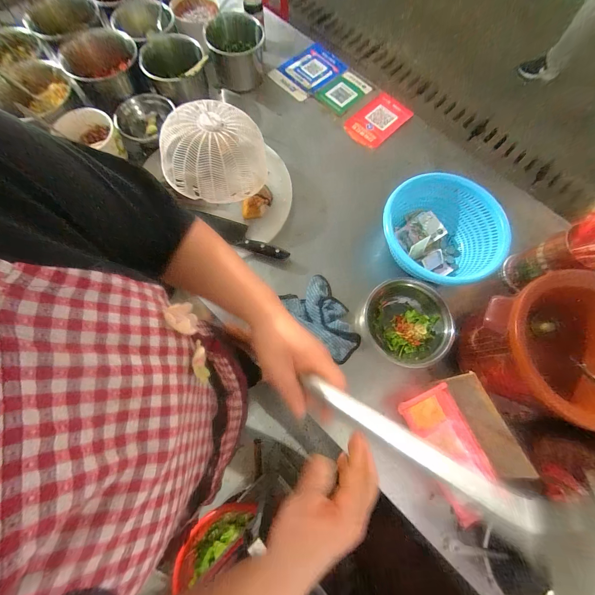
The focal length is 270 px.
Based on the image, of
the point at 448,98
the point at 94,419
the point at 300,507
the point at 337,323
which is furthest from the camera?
the point at 448,98

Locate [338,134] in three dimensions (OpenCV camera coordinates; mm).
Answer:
(120, -472, 793)

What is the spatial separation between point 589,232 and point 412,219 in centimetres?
31.6

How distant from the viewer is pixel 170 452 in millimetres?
201

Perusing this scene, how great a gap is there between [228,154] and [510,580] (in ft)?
3.188

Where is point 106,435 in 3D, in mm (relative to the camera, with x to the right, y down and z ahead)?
(-123, 88, 175)

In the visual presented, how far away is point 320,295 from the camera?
23.99 inches

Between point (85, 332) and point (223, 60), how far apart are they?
0.897 m

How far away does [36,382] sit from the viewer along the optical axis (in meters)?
0.152

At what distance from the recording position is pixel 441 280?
554 millimetres

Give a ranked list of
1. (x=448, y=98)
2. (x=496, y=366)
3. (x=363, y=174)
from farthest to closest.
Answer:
(x=448, y=98) > (x=363, y=174) > (x=496, y=366)

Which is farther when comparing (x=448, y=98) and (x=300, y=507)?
(x=448, y=98)

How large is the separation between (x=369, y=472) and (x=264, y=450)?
113.5cm

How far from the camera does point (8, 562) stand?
0.404 feet

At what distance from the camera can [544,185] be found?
208.5 cm

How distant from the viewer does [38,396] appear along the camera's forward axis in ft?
0.496

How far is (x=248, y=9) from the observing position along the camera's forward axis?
32.25 inches

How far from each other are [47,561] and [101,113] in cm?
87.9

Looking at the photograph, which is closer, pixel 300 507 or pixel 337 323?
pixel 300 507

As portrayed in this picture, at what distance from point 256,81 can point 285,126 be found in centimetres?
18.1

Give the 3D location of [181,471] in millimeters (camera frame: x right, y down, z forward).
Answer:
(-96, 143, 226)

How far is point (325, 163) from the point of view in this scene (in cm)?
76.3

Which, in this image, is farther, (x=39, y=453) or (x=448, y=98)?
(x=448, y=98)
